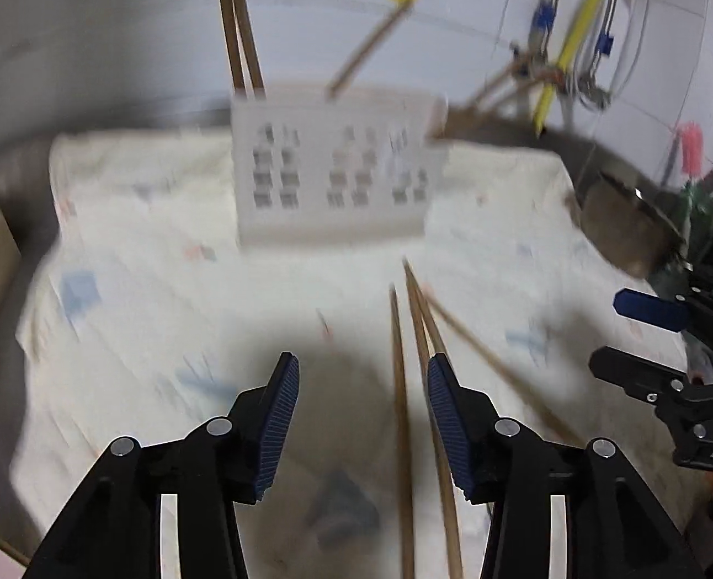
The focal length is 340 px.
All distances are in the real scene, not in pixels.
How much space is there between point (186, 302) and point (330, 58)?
29.1cm

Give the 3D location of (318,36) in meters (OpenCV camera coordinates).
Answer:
(-0.043, -0.268, 0.286)

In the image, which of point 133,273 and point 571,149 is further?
point 571,149

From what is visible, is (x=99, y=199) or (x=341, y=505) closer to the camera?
(x=341, y=505)

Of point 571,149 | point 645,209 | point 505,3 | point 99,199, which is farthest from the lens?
point 571,149

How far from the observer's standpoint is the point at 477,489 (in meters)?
0.06

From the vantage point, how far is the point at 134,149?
0.26m

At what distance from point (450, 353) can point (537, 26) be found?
45.4cm

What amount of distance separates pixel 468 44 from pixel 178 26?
1.133ft

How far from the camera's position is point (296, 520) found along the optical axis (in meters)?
0.15

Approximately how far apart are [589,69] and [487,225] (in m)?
0.34

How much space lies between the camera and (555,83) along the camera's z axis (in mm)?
327

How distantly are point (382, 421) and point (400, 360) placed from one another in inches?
1.97

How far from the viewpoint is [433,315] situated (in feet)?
0.89

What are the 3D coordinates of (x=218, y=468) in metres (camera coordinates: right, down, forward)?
(-0.030, 0.040, 0.063)

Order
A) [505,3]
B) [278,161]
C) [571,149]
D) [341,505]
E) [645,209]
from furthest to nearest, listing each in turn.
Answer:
[571,149] > [645,209] > [505,3] > [278,161] > [341,505]

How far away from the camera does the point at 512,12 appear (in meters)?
0.30

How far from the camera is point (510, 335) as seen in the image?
0.880 feet

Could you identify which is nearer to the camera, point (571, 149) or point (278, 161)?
point (278, 161)

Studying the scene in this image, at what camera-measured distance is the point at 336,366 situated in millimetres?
228

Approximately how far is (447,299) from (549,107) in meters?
0.42

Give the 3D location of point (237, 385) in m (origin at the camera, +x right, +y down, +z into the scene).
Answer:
(-0.077, 0.063, 0.205)

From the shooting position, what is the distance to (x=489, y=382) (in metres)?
0.23
